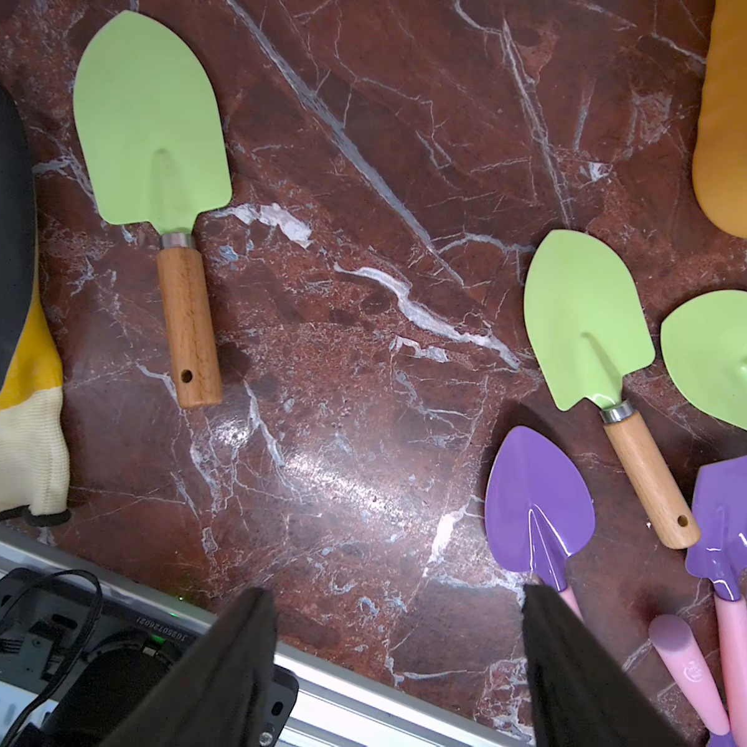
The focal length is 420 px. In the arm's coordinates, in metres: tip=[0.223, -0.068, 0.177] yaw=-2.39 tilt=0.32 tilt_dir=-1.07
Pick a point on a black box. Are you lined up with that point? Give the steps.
Black box: pixel (14, 615)
Going straight down, the gripper lands at: (375, 410)
Gap right in the image ~ -0.222 m
Gap up in the image ~ -0.112 m
Image right, in the arm's axes = (cos(yaw), sin(yaw)) = (cos(-2.39), sin(-2.39)) = (-0.731, -0.683)
Image up, in the arm's axes = (-sin(yaw), cos(yaw)) = (0.683, -0.731)
Move = gap right * image right + gap up * image up = -0.222 * (-0.731, -0.683) + (-0.112) * (0.683, -0.731) = (0.086, 0.233) m
Goal = tip + move = (0.223, -0.068) + (0.086, 0.233) = (0.309, 0.165) m
Length of the move = sqrt(0.086**2 + 0.233**2) = 0.248 m
Lined up (within 0.02 m)? 0.248 >= 0.02, so no
